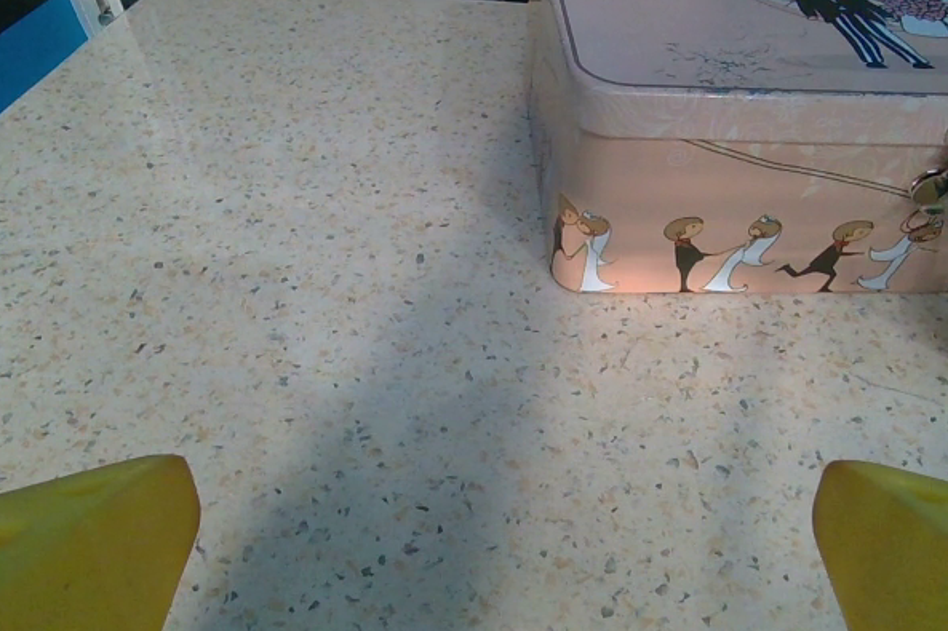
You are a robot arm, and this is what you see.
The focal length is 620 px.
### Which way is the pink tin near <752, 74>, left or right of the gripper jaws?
right

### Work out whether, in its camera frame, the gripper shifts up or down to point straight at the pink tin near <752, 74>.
up

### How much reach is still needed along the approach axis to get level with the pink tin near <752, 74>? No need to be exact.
0.12 meters

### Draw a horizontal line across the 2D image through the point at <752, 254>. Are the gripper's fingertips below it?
yes

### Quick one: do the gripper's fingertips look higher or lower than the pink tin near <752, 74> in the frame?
lower

